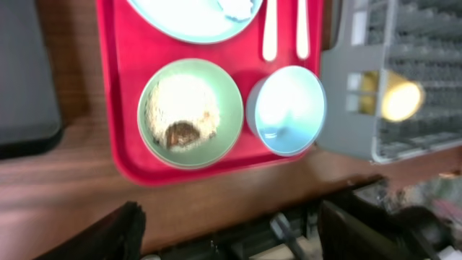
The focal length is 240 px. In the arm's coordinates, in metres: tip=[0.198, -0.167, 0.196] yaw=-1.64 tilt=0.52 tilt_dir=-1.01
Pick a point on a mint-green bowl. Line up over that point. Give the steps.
Mint-green bowl: pixel (201, 156)
Going straight down, the gripper lands at: (160, 135)
Error right in the picture ≈ 0.048 m
Error up in the picture ≈ -0.029 m
Picture right, in the arm's axes = (cos(yaw), sin(yaw)) = (cos(-1.64), sin(-1.64)) = (-0.069, -0.998)
Picture up, in the arm's axes = (-sin(yaw), cos(yaw)) = (0.998, -0.069)
Move = error right × picture right + error up × picture up = 0.048 × (-0.069, -0.998) + (-0.029) × (0.998, -0.069) = (-0.032, -0.046) m
New position = tip + move = (0.198, -0.167) + (-0.032, -0.046) = (0.166, -0.213) m
Length of the move = √((-0.032)² + (-0.046)²) = 0.056 m
Lined up before moving (within 0.02 m)? 0.056 ≥ 0.02, so no
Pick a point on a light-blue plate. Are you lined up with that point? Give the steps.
Light-blue plate: pixel (191, 20)
Going straight down, the gripper lands at: (160, 135)
Error right in the picture ≈ 0.044 m
Error up in the picture ≈ 0.133 m
Picture right, in the arm's axes = (cos(yaw), sin(yaw)) = (cos(-1.64), sin(-1.64)) = (-0.069, -0.998)
Picture up, in the arm's axes = (-sin(yaw), cos(yaw)) = (0.998, -0.069)
Move = error right × picture right + error up × picture up = 0.044 × (-0.069, -0.998) + 0.133 × (0.998, -0.069) = (0.130, -0.053) m
New position = tip + move = (0.198, -0.167) + (0.130, -0.053) = (0.328, -0.220) m
Length of the move = √(0.130² + (-0.053)²) = 0.140 m
Lined up (within 0.02 m)? 0.140 ≥ 0.02, so no
